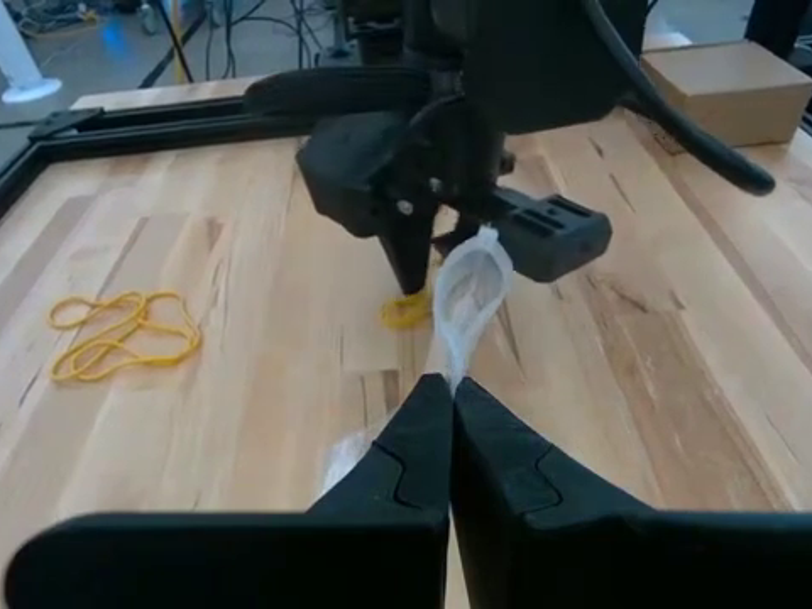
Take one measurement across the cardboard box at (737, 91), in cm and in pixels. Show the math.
Physical size ≈ 12.6 cm
Endpoints: (670, 49), (795, 127)
Apparent size = √((795 - 670)² + (127 - 49)²) = 147 px
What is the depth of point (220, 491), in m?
0.274
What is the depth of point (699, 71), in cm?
46.0
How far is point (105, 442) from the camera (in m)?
0.303
